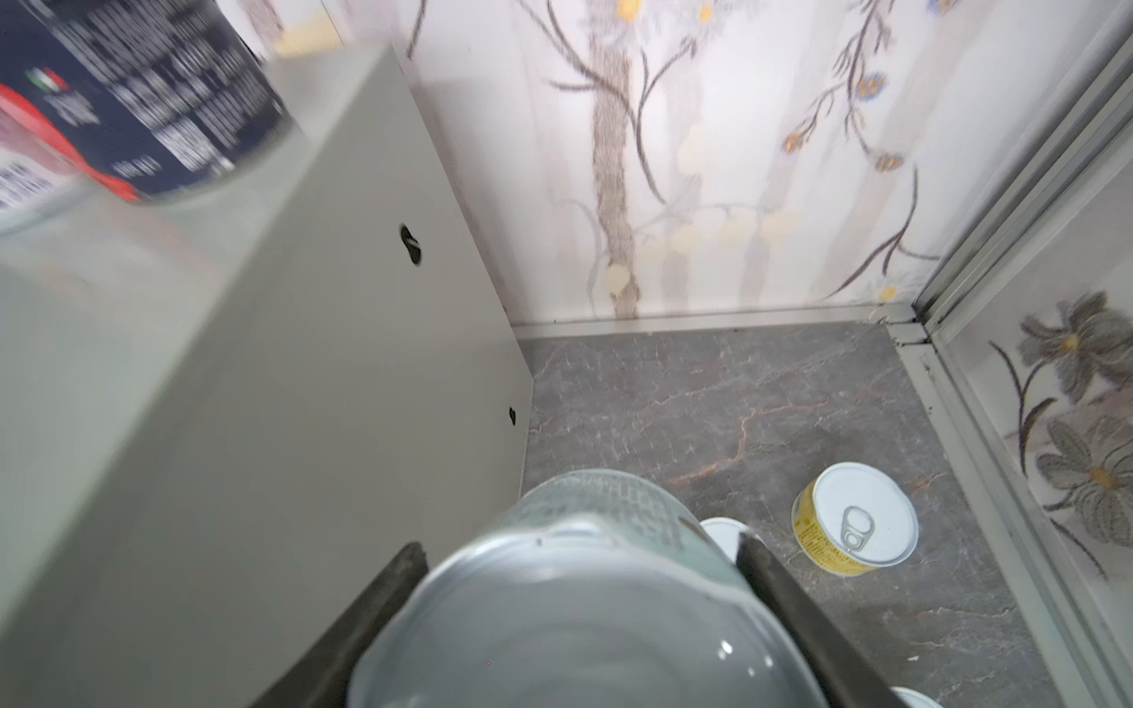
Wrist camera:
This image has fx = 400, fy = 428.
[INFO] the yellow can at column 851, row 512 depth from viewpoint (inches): 13
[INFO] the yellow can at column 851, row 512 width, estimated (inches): 4
